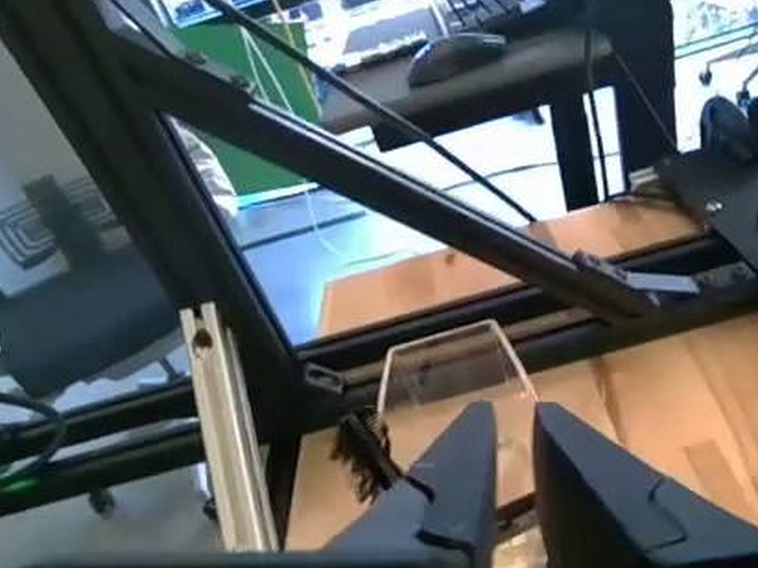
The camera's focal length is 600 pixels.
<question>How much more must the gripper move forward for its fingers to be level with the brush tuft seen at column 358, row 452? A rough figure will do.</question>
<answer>20 centimetres</answer>
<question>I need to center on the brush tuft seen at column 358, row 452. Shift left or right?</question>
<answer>left</answer>
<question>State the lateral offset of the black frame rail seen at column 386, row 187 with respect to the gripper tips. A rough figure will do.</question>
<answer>left by 5 centimetres</answer>
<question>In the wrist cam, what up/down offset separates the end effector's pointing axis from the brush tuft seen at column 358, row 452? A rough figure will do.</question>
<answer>down by 14 centimetres</answer>
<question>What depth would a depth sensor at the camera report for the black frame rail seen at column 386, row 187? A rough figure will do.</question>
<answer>29 centimetres</answer>
